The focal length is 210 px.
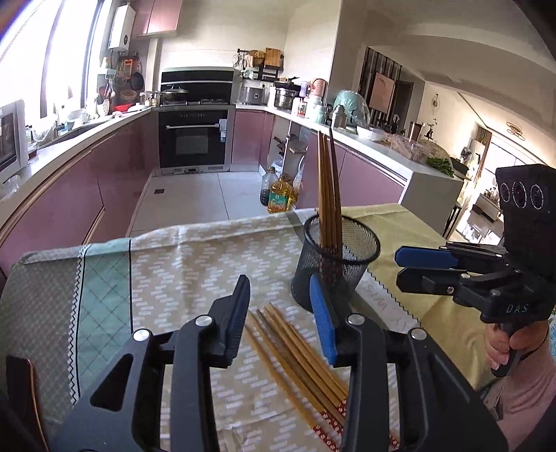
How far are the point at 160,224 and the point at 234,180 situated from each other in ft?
3.353

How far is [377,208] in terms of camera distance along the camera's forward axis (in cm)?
51.5

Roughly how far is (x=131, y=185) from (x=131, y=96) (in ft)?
4.507

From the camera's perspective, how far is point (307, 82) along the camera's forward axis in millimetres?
1673

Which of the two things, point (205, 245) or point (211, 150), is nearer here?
point (205, 245)

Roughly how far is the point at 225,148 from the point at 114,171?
1.443 meters

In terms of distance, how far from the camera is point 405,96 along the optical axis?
129.09 inches

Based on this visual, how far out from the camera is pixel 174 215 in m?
1.607

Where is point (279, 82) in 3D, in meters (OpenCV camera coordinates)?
(0.001, -1.422, 1.790)

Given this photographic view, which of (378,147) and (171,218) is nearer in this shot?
(378,147)

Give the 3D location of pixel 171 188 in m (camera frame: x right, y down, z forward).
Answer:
(-1.084, -0.368, 1.942)

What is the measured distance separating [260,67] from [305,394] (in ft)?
9.934

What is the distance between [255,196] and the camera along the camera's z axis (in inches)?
80.35

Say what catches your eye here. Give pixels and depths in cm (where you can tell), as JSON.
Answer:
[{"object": "black mesh cup", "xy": [336, 264]}, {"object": "kitchen floor", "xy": [194, 202], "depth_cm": 180.0}, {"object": "patterned cloth", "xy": [194, 257], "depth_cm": 28.6}]

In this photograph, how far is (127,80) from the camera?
156.4cm

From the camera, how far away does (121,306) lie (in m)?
0.197

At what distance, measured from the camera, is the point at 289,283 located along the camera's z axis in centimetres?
28.7

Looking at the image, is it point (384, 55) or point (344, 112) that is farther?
point (384, 55)
